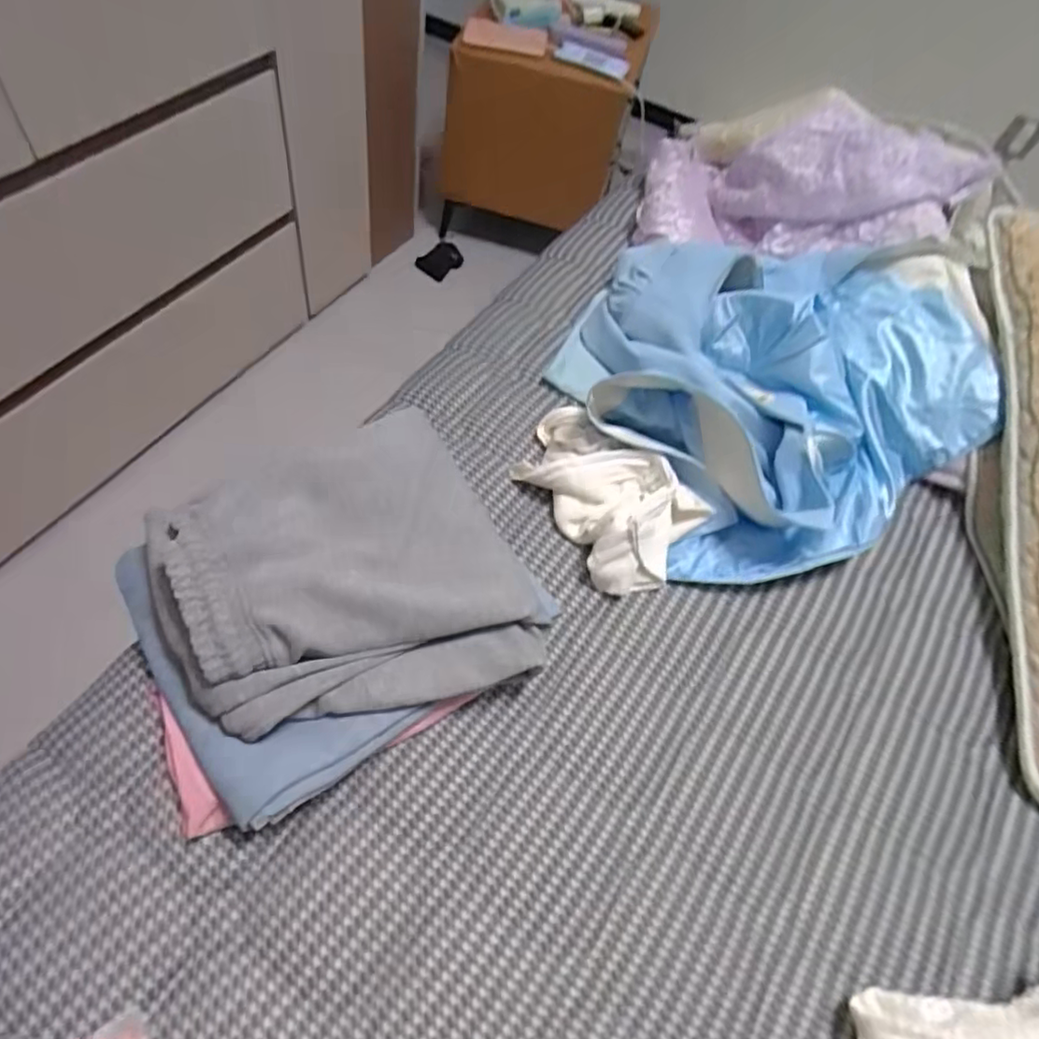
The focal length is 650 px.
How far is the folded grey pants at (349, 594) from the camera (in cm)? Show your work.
Endpoints: (176, 663), (497, 530)
Real size ≈ 30.3 cm
Size in the image = √((497 − 176)² + (663 − 530)²) = 347 px
Depth = focal length × real size ÷ size in the image = 650 × 30.3 ÷ 347 = 56.8 cm
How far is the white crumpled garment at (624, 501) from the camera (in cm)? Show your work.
Endpoints: (535, 429), (666, 577)
Real size ≈ 21.1 cm
Size in the image = √((666 − 535)² + (577 − 429)²) = 198 px
Depth = focal length × real size ÷ size in the image = 650 × 21.1 ÷ 198 = 69.3 cm
